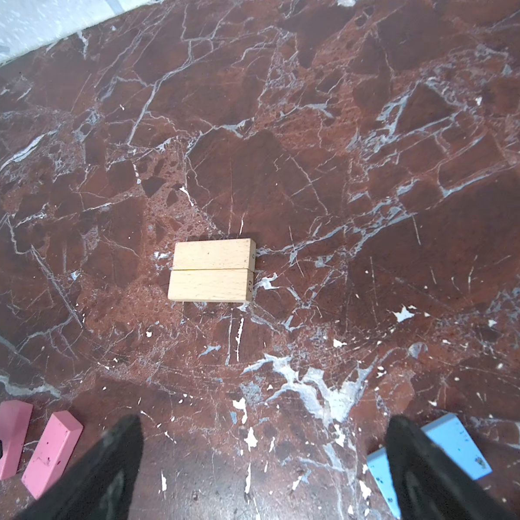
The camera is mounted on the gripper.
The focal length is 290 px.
Is it true that the pink bar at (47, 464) is anywhere but the right half of the image? yes
Would a rightward sideways sweep of the gripper, in the camera's view, be the direction that could clip the pink bar? no
A helper must lay a rope straight from the camera to one object. Which requires the shortest rope, the blue block at (446, 430) or the pink bar? the blue block
